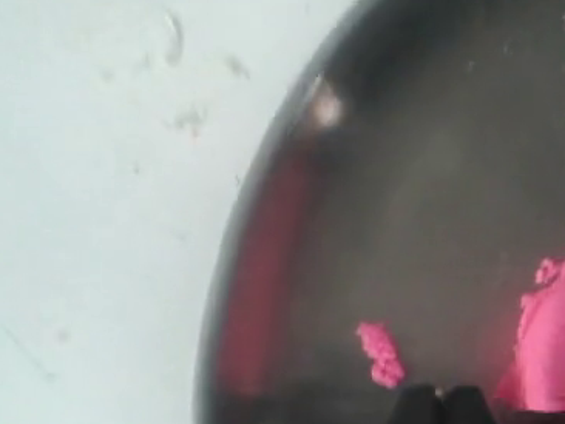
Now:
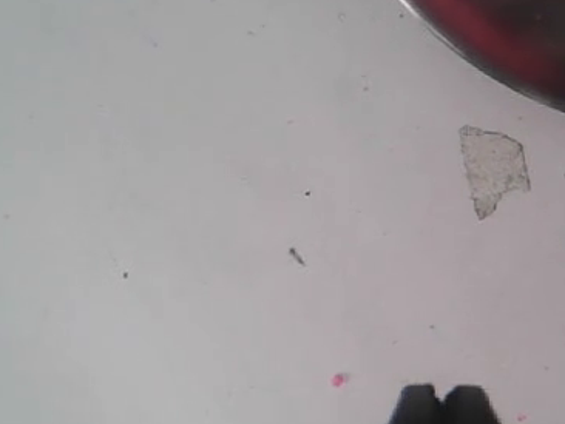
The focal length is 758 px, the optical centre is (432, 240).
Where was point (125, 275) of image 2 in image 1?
out of view
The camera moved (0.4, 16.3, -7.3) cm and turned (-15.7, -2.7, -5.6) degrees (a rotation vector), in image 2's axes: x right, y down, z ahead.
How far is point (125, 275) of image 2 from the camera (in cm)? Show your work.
Match in image 1: out of view, so can't triangulate
Estimated depth: about 25.3 cm
